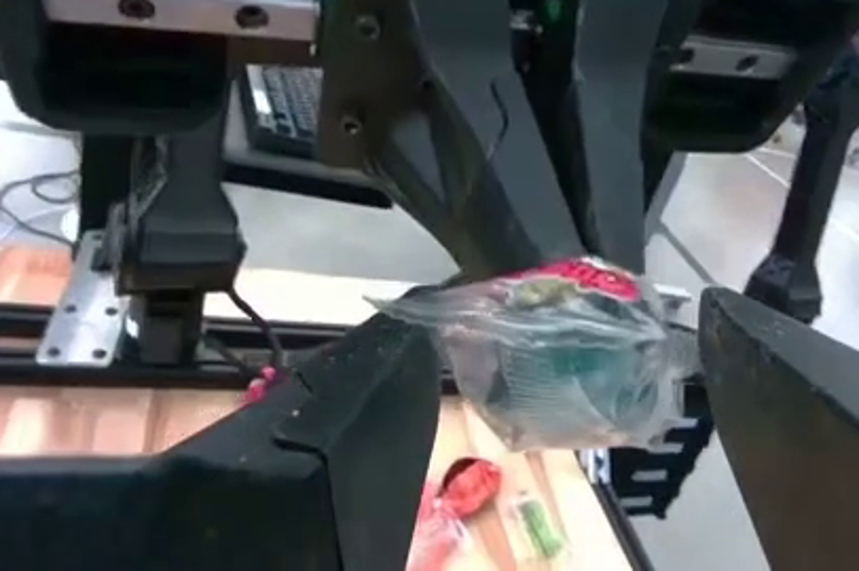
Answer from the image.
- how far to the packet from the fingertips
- I'd put it at 0.019 metres.
